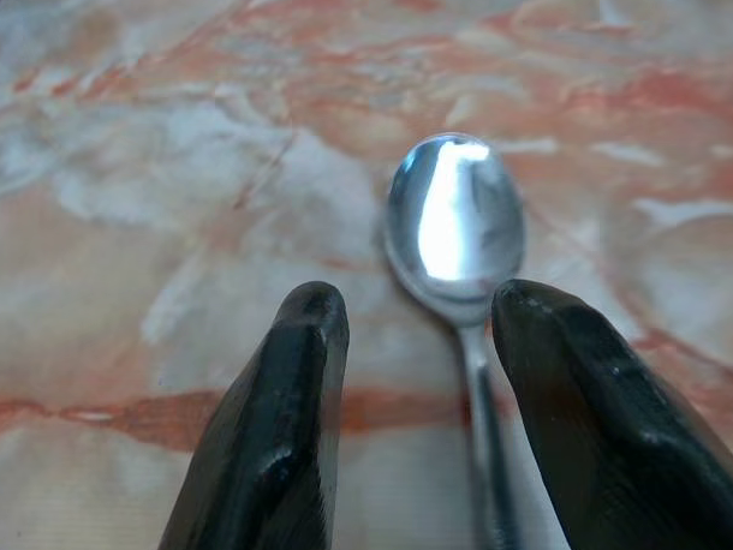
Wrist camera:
pixel column 612, row 118 depth from viewpoint = 18.2 centimeters
depth at pixel column 156, row 369 = 13.2 centimeters
pixel column 612, row 118–pixel column 269, row 356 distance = 17.0 centimeters
farther item, pixel column 60, row 204 vs pixel column 166, row 4 = pixel column 166, row 4
camera range to pixel column 512, row 369 = 9.9 centimeters
pixel column 238, row 58 vs pixel column 269, row 356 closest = pixel column 269, row 356
